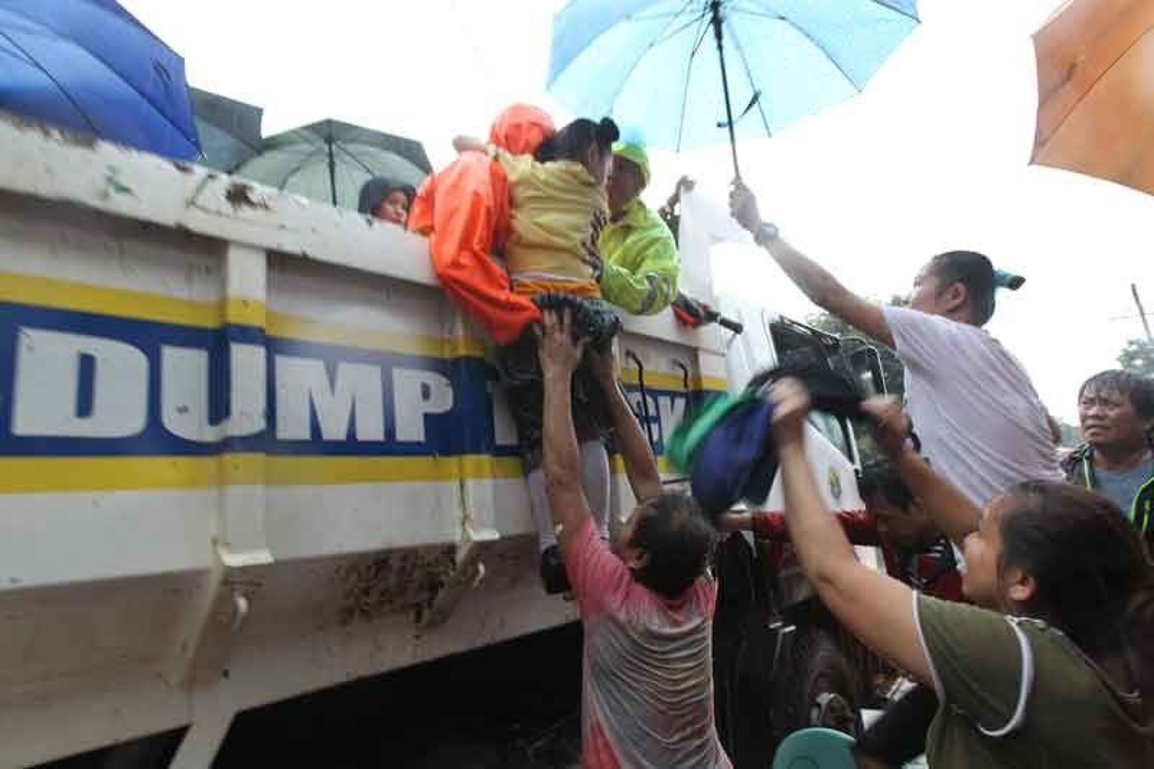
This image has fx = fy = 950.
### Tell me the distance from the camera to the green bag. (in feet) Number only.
6.4

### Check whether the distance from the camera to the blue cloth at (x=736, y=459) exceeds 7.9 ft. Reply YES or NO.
NO.

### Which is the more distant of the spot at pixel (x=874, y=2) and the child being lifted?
spot at pixel (x=874, y=2)

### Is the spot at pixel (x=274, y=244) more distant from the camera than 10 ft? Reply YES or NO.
NO.

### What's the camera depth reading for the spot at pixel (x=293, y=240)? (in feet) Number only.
6.8

